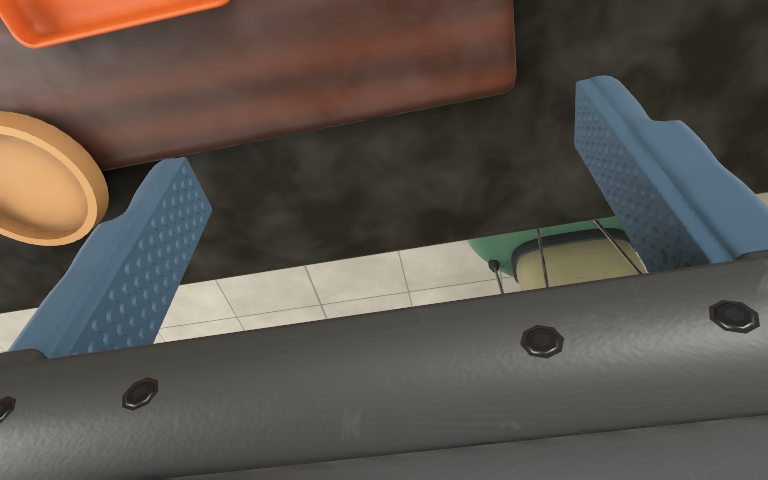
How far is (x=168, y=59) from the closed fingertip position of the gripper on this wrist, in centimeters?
22.9

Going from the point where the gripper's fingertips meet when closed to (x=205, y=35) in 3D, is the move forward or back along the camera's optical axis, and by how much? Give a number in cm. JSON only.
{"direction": "forward", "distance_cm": 15.8}

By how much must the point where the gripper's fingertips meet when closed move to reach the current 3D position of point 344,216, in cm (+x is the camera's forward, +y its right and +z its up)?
(27.6, -3.1, -0.7)

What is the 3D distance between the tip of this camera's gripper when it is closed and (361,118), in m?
0.20

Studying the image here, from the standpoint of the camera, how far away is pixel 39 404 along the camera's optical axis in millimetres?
68

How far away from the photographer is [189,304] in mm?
1730

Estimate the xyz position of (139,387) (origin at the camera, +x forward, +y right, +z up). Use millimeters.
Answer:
(66, -31, -19)

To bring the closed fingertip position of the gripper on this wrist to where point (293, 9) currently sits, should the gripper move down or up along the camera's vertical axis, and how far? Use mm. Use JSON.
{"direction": "up", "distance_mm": 108}

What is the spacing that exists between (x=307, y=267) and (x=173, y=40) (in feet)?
4.38

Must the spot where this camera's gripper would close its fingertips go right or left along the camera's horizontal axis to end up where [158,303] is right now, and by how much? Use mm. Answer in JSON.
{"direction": "left", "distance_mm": 53}

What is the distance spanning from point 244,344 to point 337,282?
5.269 feet

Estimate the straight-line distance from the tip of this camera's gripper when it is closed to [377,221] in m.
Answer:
0.28

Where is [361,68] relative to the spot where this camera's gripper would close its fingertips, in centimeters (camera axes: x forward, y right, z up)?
(17.1, -1.2, 8.1)

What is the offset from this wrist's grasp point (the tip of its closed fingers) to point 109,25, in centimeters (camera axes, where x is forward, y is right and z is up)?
(13.6, -15.1, 9.3)

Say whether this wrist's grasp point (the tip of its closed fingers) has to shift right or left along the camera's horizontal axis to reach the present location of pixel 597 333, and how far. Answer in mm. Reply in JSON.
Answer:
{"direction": "right", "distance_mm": 26}

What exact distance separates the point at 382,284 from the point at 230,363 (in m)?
1.61

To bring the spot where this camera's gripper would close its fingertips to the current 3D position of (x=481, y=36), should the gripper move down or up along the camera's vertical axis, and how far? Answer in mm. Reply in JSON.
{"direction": "up", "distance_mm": 96}

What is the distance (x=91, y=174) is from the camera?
14.02 inches

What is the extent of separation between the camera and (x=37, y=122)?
338 mm

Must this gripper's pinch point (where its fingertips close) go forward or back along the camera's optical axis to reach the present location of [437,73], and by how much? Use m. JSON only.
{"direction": "forward", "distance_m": 0.173}
